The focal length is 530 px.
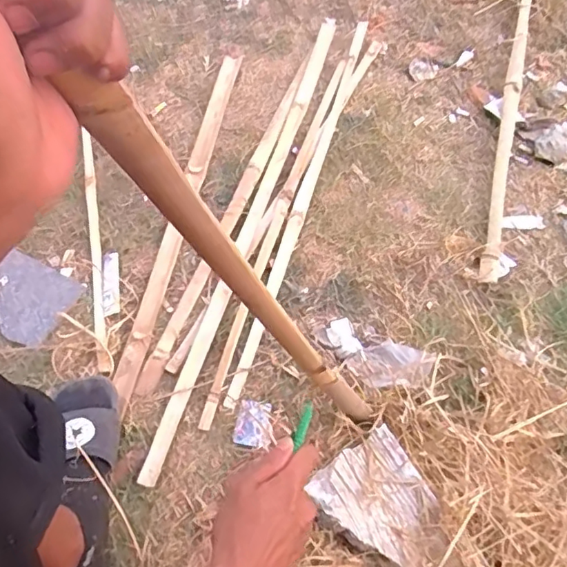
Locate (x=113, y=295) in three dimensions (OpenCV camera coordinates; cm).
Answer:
(-26.4, 1.9, 82.8)

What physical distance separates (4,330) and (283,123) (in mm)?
590

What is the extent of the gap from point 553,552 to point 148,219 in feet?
2.42

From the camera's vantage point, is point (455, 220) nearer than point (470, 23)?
Yes

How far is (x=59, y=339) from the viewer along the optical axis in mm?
793

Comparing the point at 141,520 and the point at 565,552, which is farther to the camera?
the point at 141,520

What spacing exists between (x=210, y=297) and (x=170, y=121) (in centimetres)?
39.6

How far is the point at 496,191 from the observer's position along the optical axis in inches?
35.60

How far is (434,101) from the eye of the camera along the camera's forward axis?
102.8cm

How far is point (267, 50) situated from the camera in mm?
1103

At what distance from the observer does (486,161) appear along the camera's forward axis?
0.96 metres

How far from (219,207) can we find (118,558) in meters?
0.55

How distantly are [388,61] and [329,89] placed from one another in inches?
5.70

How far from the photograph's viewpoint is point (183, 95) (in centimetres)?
105.0

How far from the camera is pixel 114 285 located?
83.8 centimetres

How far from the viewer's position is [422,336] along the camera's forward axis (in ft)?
2.58

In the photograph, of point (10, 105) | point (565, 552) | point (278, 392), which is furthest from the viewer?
point (278, 392)

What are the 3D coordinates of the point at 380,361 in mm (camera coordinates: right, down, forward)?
(136, 109, 751)

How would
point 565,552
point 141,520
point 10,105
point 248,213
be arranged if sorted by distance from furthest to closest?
point 248,213 > point 141,520 > point 565,552 > point 10,105

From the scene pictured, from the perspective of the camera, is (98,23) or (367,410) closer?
(98,23)

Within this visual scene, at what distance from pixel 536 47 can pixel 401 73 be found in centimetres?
29.4

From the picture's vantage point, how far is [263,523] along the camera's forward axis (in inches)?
16.18

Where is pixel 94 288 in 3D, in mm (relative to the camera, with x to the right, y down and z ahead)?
(-296, 8, 836)
